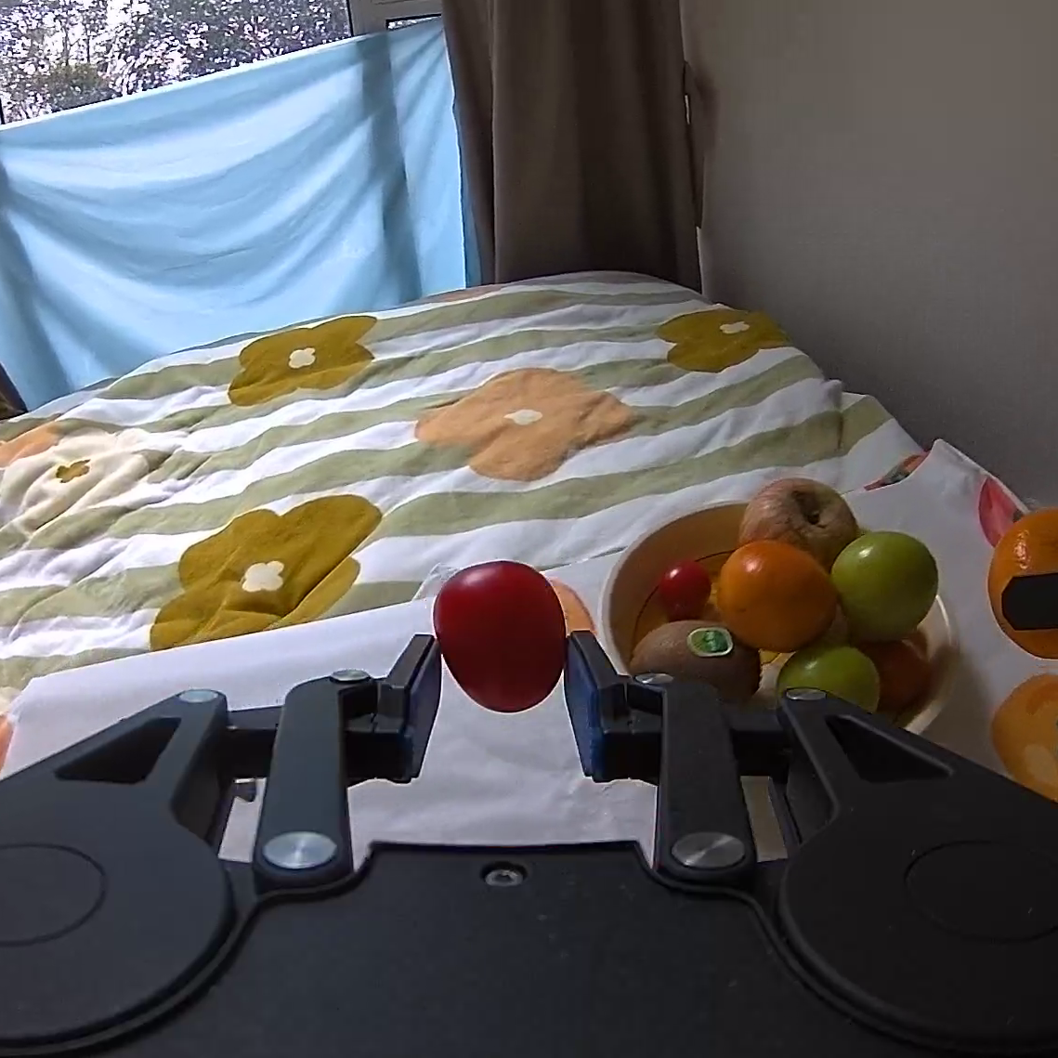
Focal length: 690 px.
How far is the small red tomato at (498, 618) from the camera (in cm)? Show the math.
Real span ≈ 3.3 cm
Opposite edges: (487, 563), (517, 711)
Span in the image = √((517 − 487)² + (711 − 563)²) = 151 px
Distance from the camera = focal length × real span ÷ span in the image = 690 × 3.3 ÷ 151 = 15.1 cm
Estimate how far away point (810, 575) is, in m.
0.30
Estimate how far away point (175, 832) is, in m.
0.06
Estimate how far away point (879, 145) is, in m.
0.88
